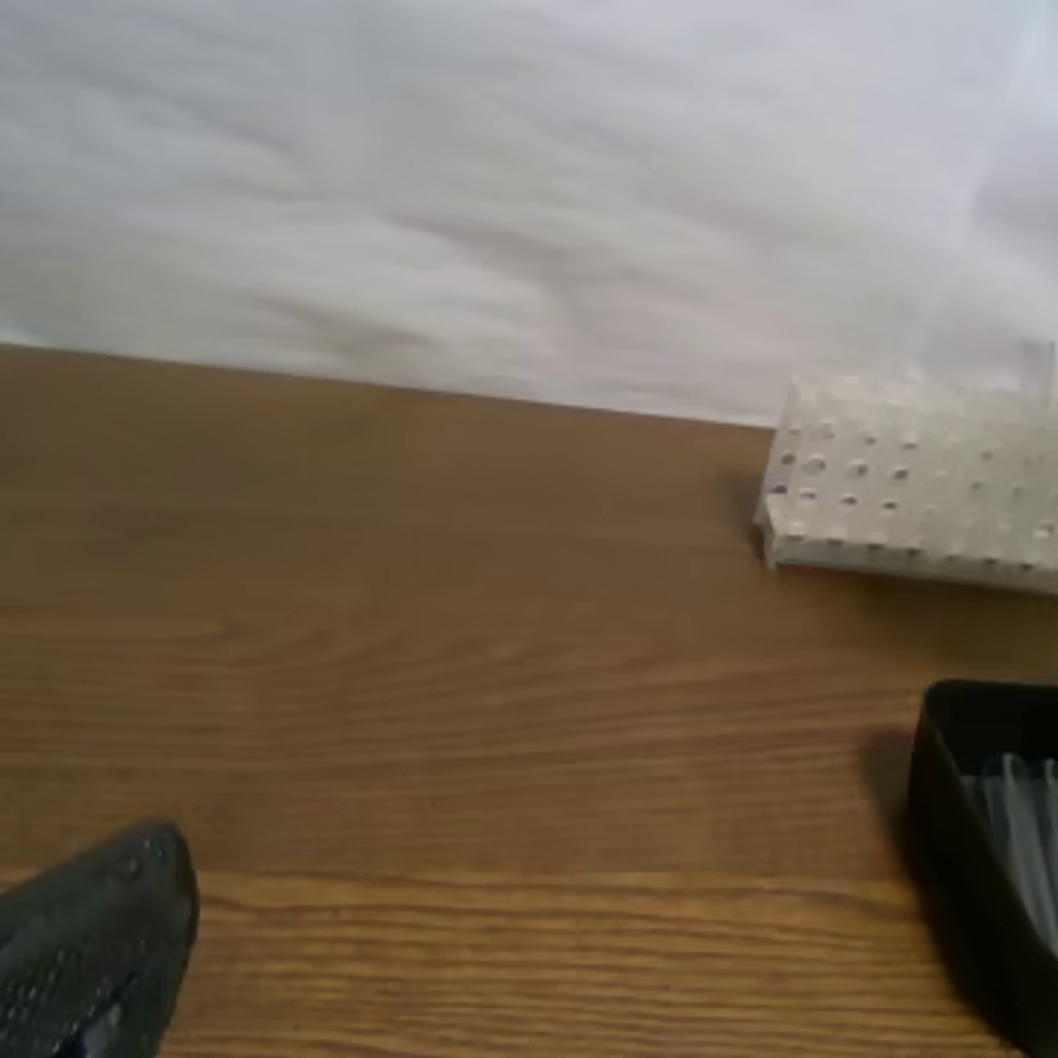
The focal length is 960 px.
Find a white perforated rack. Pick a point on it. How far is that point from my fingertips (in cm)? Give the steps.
Where the fingertips would meet: at (651, 883), depth ≈ 9.6 cm
White perforated rack: at (947, 483), depth ≈ 49.1 cm
Forward = object depth − fingertip depth = 49.1 − 9.6 = 39.5 cm
Right of the fingertips ≈ 15.4 cm
Down from the fingertips ≈ -6.1 cm
Straight-line distance = √(forward² + right² + down²) = √(39.5² + 15.4² + (-6.1)²) = 42.8 cm
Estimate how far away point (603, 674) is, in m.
0.407
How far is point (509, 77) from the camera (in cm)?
53.9
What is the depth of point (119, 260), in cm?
56.8
